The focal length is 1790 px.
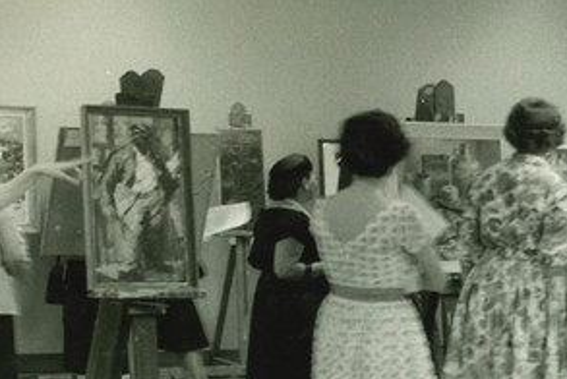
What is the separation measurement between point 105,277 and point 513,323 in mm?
1822

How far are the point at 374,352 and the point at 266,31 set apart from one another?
8.05 meters

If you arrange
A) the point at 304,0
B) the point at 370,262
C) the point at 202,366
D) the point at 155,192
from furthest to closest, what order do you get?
the point at 304,0 > the point at 202,366 > the point at 155,192 > the point at 370,262

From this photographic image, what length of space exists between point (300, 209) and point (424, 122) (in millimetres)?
4080

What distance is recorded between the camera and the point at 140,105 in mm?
8340

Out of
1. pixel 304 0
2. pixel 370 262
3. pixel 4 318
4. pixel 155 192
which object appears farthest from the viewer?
pixel 304 0

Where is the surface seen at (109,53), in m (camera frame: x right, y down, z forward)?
(-1.27, -1.00, 13.06)

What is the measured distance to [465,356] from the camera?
6934mm

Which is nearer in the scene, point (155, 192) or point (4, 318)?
point (155, 192)

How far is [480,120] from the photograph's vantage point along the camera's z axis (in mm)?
14643

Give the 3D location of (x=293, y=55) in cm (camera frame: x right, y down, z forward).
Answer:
(7, -104, 1381)

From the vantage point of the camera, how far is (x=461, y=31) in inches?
573

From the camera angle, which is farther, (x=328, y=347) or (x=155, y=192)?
(x=155, y=192)

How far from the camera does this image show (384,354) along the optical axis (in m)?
5.86

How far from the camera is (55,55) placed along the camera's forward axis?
12.9 m

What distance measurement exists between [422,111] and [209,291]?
211cm

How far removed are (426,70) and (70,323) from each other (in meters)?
4.55

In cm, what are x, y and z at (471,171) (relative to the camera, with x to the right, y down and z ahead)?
(86, -8, 821)

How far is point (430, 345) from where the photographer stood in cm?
820

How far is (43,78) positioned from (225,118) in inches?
58.2

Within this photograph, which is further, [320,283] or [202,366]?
[202,366]

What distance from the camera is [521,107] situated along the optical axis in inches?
267

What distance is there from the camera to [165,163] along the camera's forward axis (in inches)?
305
